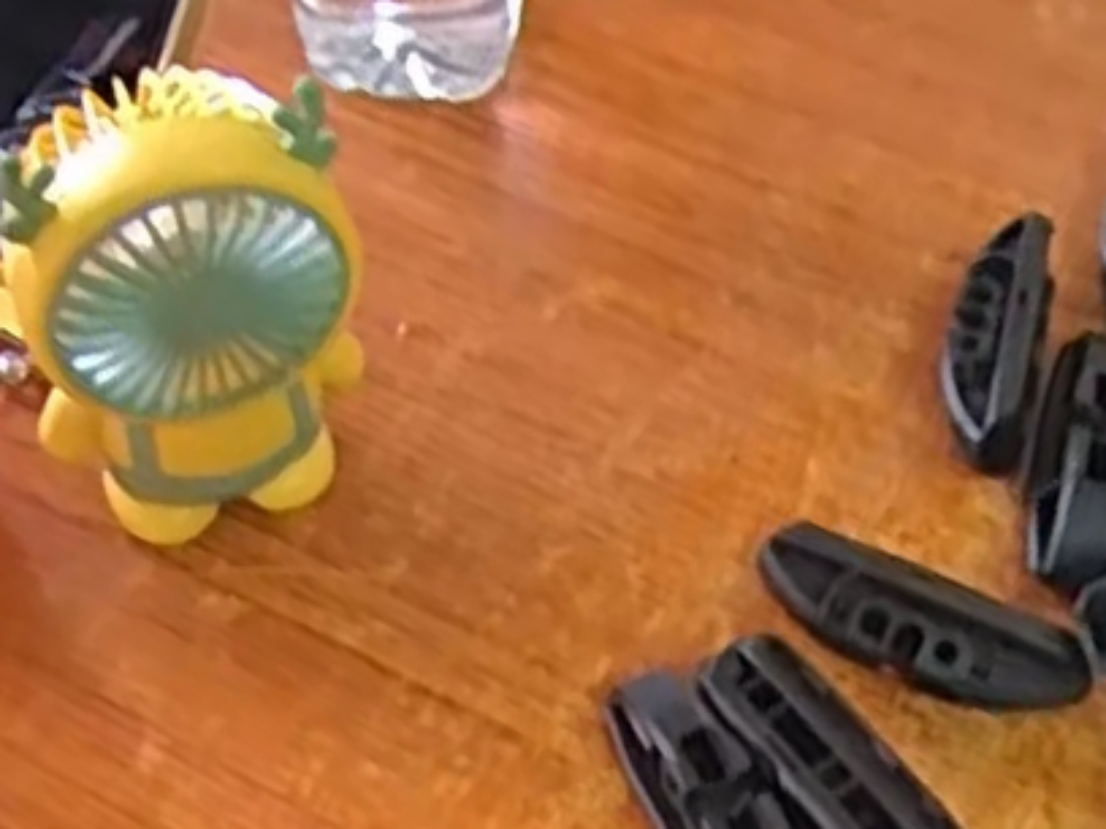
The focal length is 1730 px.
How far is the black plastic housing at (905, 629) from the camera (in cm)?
36.9
